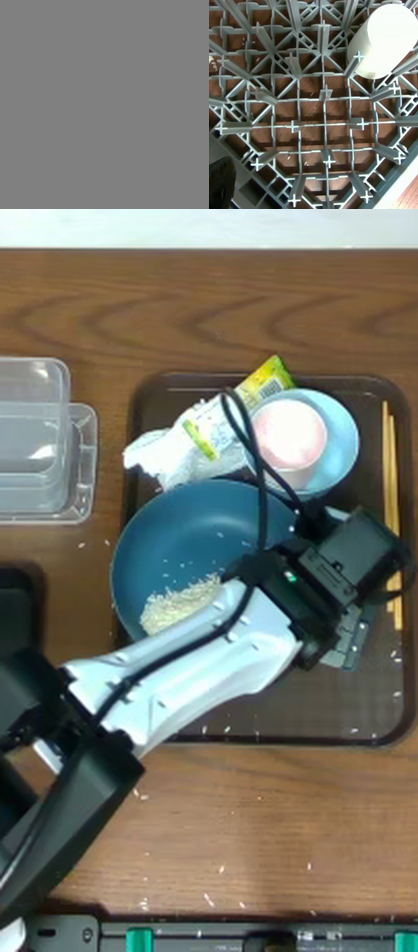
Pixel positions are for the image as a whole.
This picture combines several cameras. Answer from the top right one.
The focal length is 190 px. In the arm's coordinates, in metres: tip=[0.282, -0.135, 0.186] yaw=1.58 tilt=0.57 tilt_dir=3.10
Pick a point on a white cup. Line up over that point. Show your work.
White cup: pixel (384, 40)
Going straight down, the gripper lands at: (321, 145)
Error right in the picture ~ 0.064 m
Error up in the picture ~ 0.114 m
Picture right, in the arm's axes = (cos(yaw), sin(yaw)) = (cos(1.58), sin(1.58)) = (-0.009, 1.000)
Picture up, in the arm's axes = (-sin(yaw), cos(yaw)) = (-1.000, -0.009)
Move = error right * picture right + error up * picture up = 0.064 * (-0.009, 1.000) + 0.114 * (-1.000, -0.009) = (-0.115, 0.063) m
Target = tip + move = (0.282, -0.135) + (-0.115, 0.063) = (0.167, -0.072) m
Length of the move = sqrt((-0.115)**2 + 0.063**2) = 0.131 m
Lined up before moving (within 0.02 m)? 0.131 >= 0.02, so no
